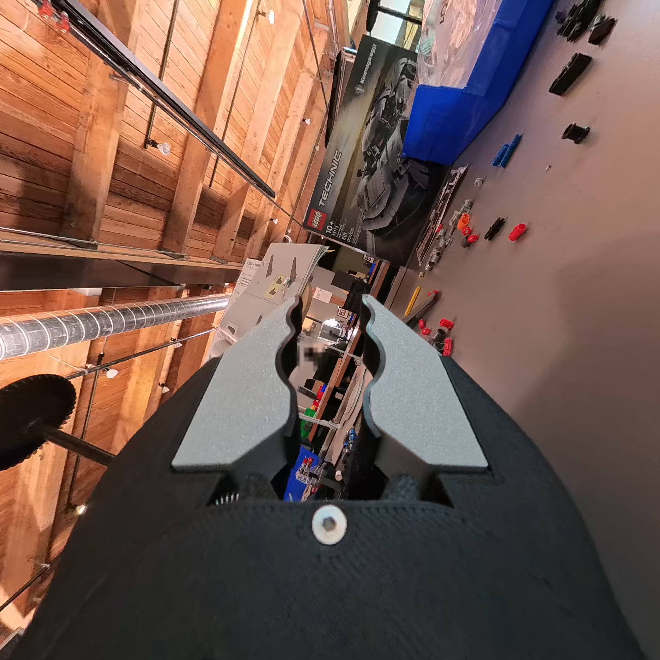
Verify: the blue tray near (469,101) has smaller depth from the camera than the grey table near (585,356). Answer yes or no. no
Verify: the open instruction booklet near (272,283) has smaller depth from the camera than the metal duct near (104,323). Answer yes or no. yes
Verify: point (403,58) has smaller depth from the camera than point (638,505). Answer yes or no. no
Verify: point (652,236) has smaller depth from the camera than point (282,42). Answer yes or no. yes
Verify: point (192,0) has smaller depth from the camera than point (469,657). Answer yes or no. no
